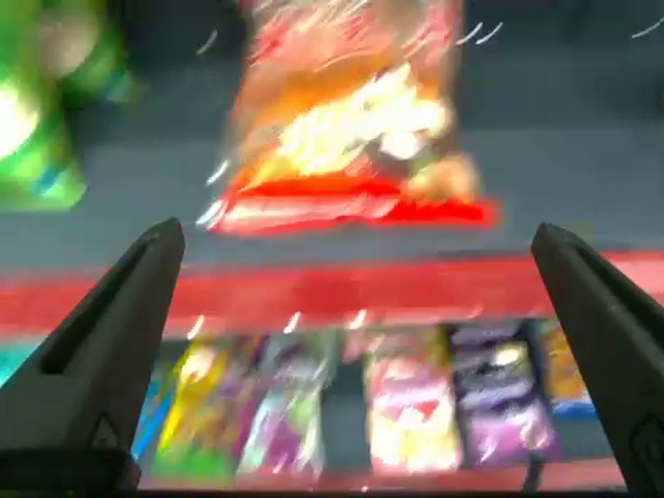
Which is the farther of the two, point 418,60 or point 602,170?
point 602,170

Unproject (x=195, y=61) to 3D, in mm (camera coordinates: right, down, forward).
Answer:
(-134, -184, 451)

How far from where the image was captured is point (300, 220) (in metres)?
0.286

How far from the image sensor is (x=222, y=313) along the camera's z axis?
0.278 m

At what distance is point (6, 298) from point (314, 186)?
0.643ft

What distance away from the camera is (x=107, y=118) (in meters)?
0.389

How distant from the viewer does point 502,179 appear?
32.8cm

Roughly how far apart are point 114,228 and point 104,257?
26 mm

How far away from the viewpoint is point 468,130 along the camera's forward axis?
1.220 feet

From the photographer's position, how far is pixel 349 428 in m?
0.604

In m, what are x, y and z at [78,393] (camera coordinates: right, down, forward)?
(-0.041, 0.024, 0.073)

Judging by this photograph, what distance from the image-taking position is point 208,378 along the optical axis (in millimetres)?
636

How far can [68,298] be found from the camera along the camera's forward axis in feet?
0.887

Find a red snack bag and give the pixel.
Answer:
[349, 132]

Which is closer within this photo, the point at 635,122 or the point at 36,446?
the point at 36,446

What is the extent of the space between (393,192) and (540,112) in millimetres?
198

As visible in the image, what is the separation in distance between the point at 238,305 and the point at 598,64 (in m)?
0.423

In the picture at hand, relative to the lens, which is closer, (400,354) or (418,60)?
(418,60)
